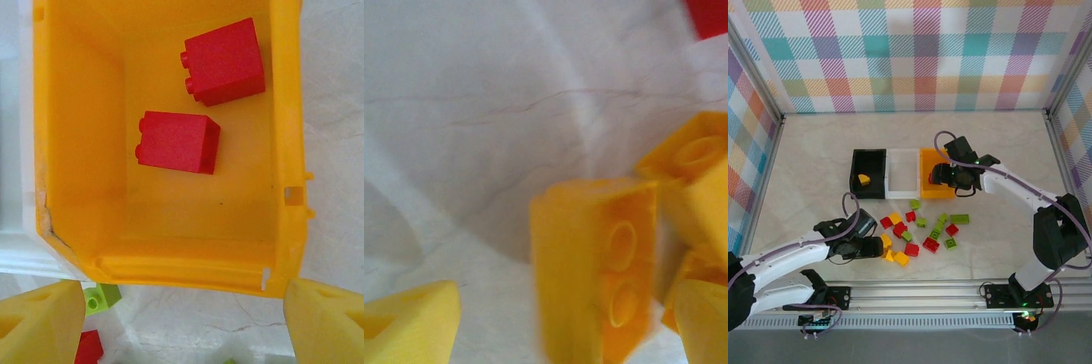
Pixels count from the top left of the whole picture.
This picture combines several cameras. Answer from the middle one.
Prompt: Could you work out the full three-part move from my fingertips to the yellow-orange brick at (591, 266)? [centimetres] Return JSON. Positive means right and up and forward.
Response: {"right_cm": 0.6, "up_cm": 2.3, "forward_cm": -1.3}

